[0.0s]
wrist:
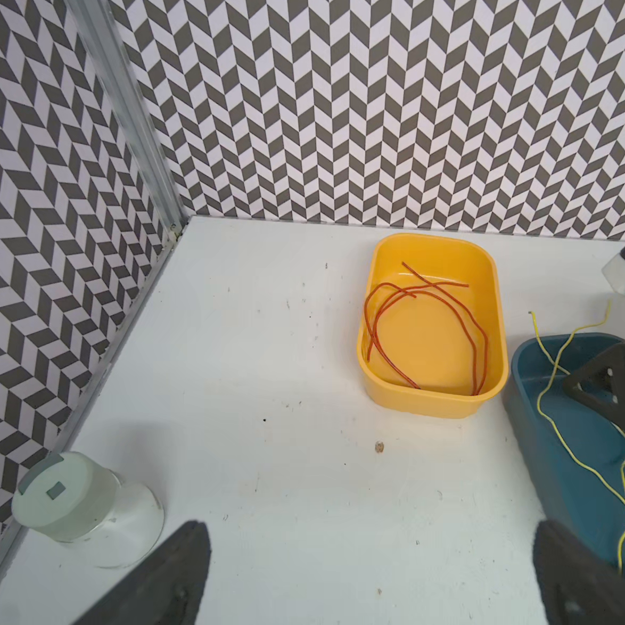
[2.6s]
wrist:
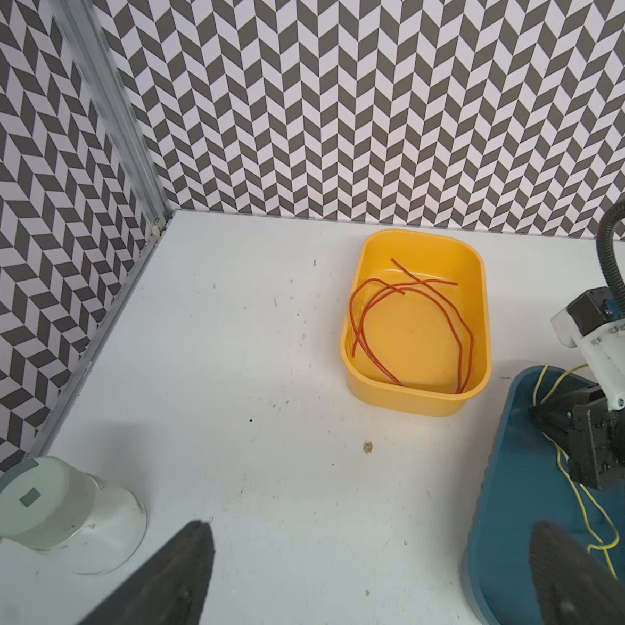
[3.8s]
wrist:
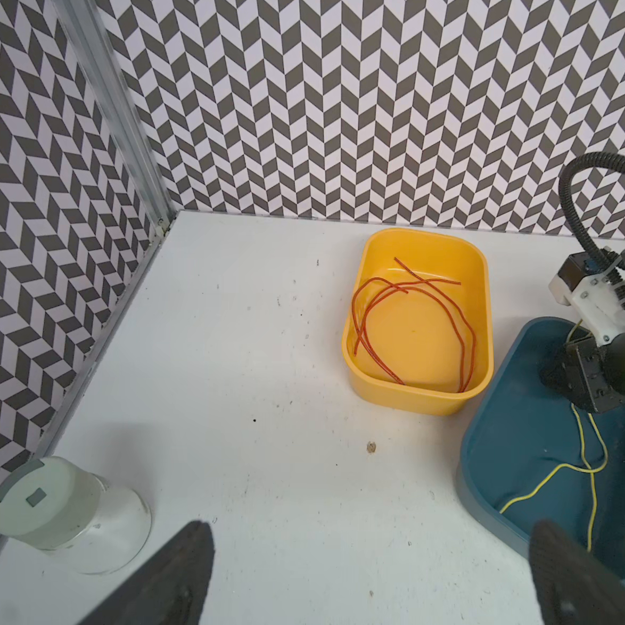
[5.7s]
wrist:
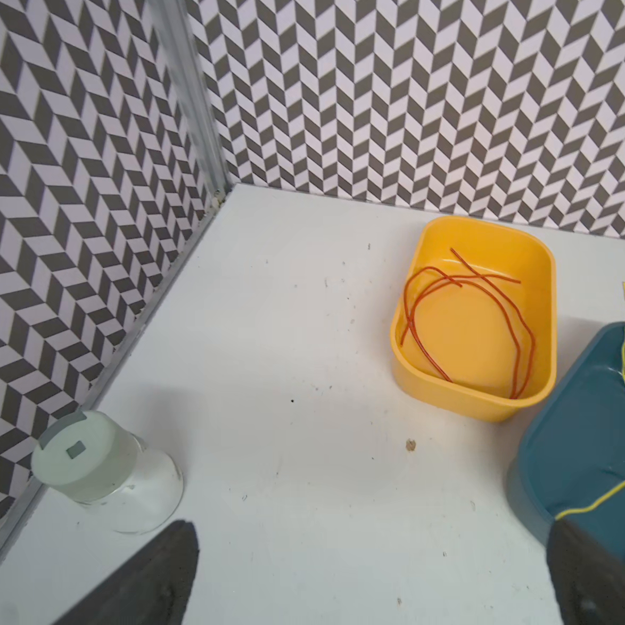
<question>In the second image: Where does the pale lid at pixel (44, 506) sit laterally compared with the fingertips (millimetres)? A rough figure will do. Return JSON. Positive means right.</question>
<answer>{"right_mm": -221}</answer>
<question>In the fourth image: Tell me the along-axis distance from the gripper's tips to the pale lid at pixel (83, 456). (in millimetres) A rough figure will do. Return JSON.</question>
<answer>{"answer_mm": 124}</answer>
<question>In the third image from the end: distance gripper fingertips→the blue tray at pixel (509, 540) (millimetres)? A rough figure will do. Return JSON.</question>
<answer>{"answer_mm": 333}</answer>
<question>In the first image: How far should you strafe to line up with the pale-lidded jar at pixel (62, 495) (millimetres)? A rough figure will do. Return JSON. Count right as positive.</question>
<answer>{"right_mm": -218}</answer>
